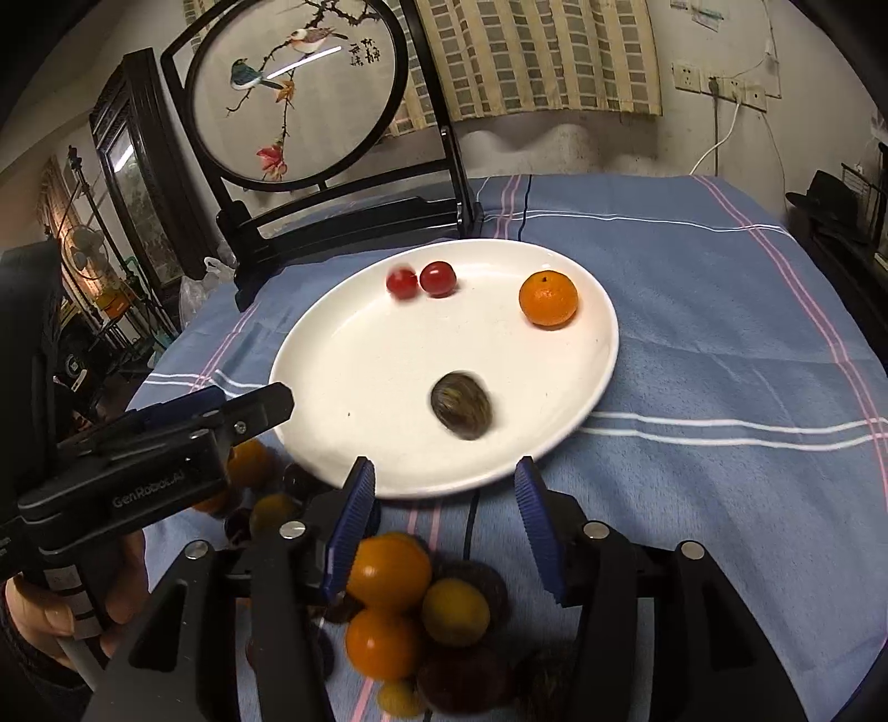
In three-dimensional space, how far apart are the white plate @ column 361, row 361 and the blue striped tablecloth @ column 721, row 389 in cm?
27.3
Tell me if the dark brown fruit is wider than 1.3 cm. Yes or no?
yes
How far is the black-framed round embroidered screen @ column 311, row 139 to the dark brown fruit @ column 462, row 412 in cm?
37.5
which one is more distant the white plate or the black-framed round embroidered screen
black-framed round embroidered screen
